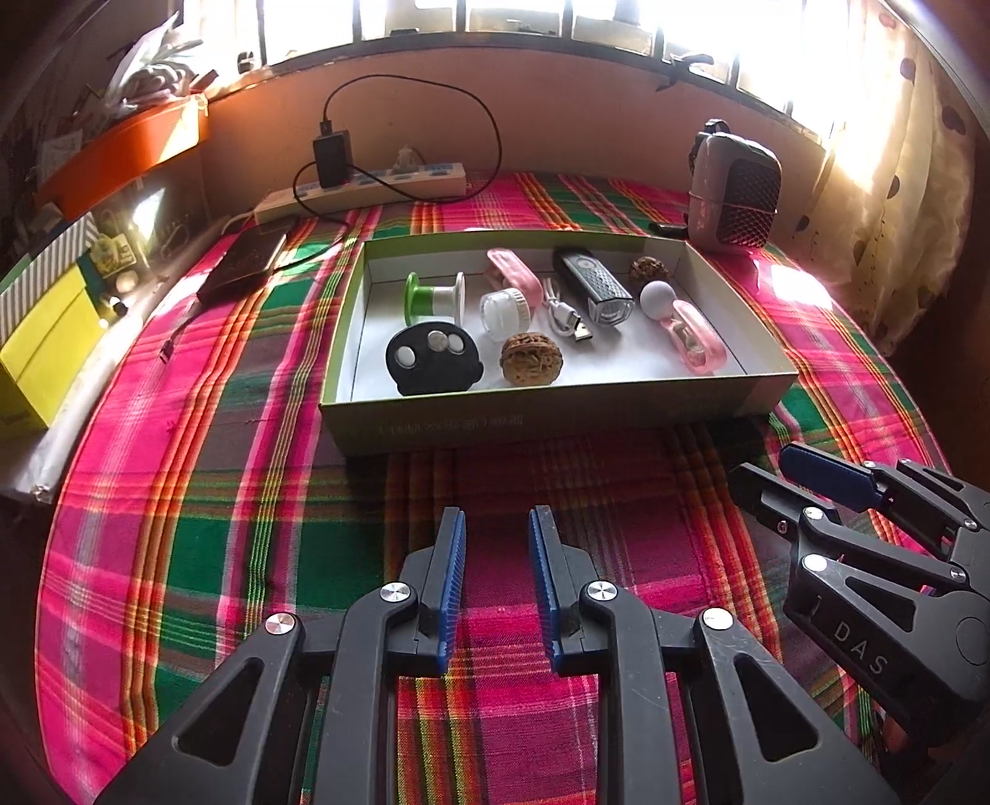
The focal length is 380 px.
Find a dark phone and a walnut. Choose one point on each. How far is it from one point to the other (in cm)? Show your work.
Dark phone: at (249, 261), depth ≈ 26.5 cm
Walnut: at (531, 359), depth ≈ 17.4 cm
Offset in the image plane ≈ 26.0 cm
Depth offset = 26.5 - 17.4 = 9.1 cm
Total distance = √(offset in the image plane² + depth offset²) = √(26.0² + 9.1²) = 27.5 cm
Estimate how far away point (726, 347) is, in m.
0.223
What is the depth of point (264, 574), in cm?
12.7
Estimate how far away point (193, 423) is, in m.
0.172
